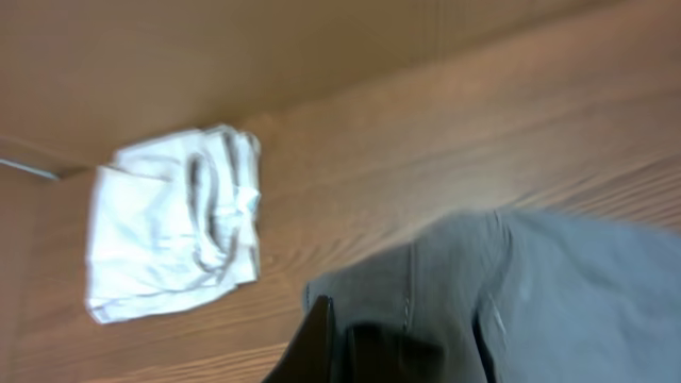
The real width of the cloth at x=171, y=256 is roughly 26.2 centimetres.
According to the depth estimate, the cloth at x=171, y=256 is 50.5 centimetres from the camera.
